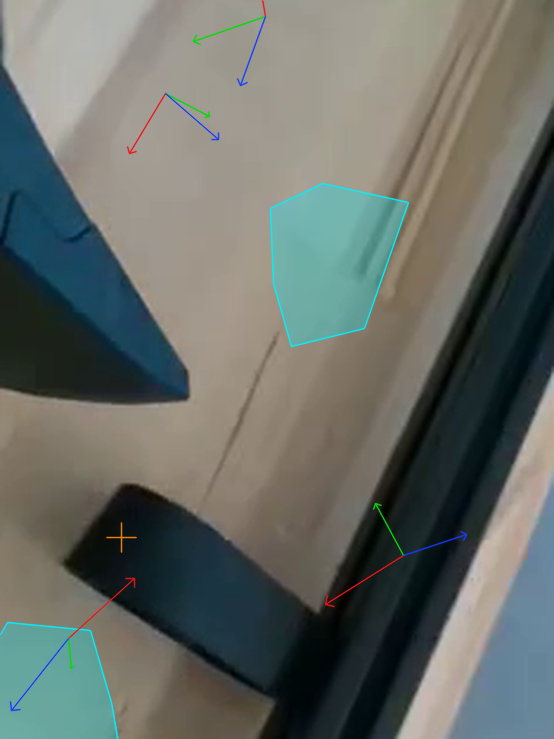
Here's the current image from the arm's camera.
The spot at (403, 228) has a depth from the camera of twenty centimetres.
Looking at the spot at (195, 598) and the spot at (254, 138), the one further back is the spot at (254, 138).
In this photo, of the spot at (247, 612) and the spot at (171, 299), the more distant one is the spot at (171, 299).
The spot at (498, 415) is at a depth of eighteen centimetres.
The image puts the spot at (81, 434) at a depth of sixteen centimetres.
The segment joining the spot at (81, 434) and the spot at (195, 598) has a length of four centimetres.
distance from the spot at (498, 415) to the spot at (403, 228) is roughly five centimetres
